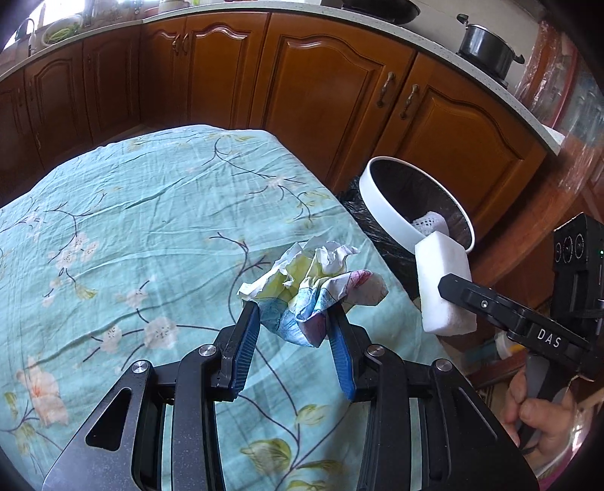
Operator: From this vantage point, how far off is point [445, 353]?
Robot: 18.0 cm
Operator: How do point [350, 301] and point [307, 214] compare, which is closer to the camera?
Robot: point [350, 301]
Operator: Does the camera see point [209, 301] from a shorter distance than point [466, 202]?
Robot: yep
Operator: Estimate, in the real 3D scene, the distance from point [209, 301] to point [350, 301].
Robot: 11.0 cm
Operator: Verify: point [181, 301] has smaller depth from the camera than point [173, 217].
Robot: yep
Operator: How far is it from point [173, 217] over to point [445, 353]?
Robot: 30.8 cm
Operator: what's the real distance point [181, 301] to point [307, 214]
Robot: 15.3 cm
